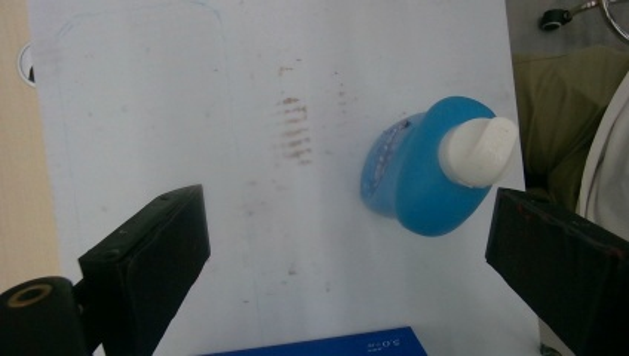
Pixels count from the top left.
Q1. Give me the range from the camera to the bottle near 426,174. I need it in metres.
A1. 0.176 metres

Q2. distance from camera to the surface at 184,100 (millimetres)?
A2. 347 millimetres

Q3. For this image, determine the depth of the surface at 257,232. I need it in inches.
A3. 13.5 inches

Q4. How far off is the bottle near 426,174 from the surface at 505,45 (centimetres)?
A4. 28.7 centimetres

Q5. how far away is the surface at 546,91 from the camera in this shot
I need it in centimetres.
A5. 49.2 centimetres

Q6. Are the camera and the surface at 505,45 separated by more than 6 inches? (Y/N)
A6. Y

